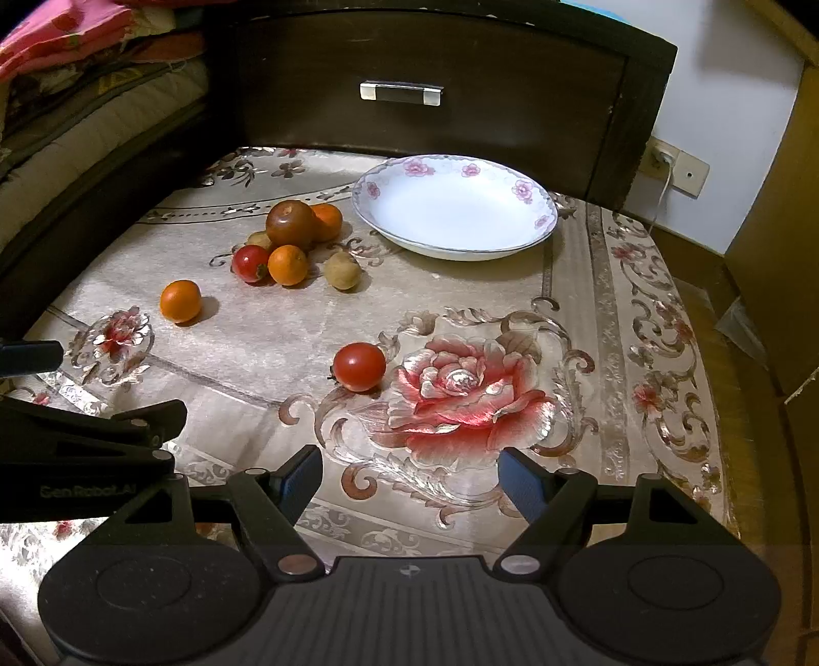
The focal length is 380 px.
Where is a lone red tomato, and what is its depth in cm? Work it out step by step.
Pixel: (359, 366)
Endpoints: (333, 358), (384, 375)
Size in pixels = sqrt((384 - 333)**2 + (375 - 358)**2) = 54 px
Real size ~ 3.0 cm
Distance = focal length * real size / size in pixels = 380 * 3.0 / 54 = 21.1 cm
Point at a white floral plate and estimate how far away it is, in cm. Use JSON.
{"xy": [455, 207], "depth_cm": 34.0}
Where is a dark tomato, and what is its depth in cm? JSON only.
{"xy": [289, 223], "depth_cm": 25.9}
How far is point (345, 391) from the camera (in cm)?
21.9
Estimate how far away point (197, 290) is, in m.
0.24
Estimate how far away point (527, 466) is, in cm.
10.5
